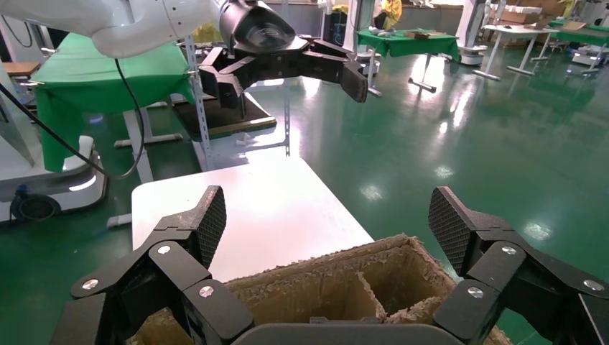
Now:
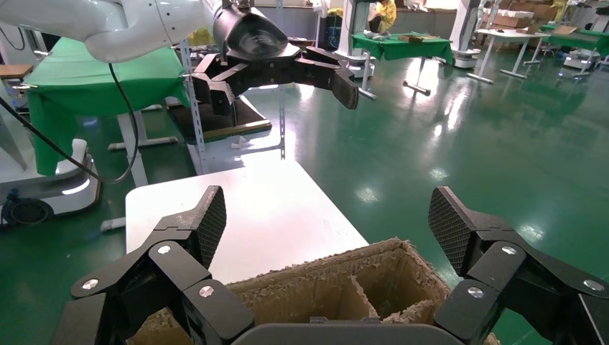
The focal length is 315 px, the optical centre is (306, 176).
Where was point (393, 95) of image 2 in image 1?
[399, 93]
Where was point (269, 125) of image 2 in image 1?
[274, 122]
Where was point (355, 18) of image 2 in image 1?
[360, 14]
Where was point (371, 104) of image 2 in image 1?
[376, 101]
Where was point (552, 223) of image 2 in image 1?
[559, 221]
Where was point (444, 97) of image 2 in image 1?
[449, 94]
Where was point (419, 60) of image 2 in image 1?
[424, 57]
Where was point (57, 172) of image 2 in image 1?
[64, 169]
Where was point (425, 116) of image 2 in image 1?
[430, 113]
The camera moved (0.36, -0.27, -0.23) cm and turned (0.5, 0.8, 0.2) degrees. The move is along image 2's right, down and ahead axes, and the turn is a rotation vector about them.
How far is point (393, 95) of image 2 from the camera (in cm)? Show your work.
Same point in image 1: (399, 93)
Lens distortion: small
Corrected for the turn = (399, 93) rotated by (-0.5, -0.8, -0.2) degrees = (394, 96)
Disparity in x = 394 - 393 = 1 px, too small to triangulate
Estimated depth: about 396.9 cm
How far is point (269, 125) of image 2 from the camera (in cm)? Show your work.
Same point in image 1: (274, 122)
Lens distortion: small
Corrected for the turn = (274, 122) rotated by (-0.5, -0.8, -0.2) degrees = (269, 125)
Disparity in x = 269 - 269 = 0 px, too small to triangulate
Estimated depth: about 198.4 cm
